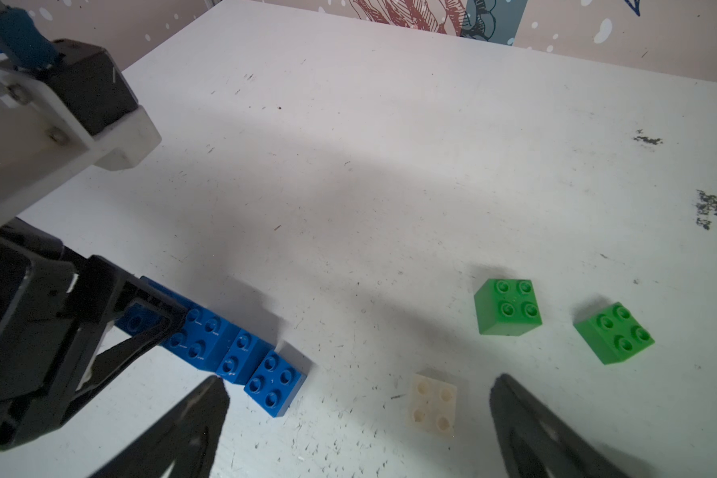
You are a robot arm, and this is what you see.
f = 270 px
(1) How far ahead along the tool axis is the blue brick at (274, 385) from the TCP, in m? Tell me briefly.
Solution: 0.07 meters from the fingertips.
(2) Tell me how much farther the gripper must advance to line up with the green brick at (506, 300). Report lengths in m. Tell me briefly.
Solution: Looks like 0.10 meters.
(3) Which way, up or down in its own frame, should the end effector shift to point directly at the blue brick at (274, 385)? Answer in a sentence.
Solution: In the tool frame, the vertical direction toward the blue brick at (274, 385) is down.
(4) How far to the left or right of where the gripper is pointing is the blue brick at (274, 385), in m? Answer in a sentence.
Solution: My estimate is 0.06 meters left.
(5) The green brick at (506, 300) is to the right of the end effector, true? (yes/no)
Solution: yes
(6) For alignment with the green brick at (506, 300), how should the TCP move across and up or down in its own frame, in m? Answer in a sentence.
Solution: The gripper should go 0.11 meters right and 0.04 meters down.
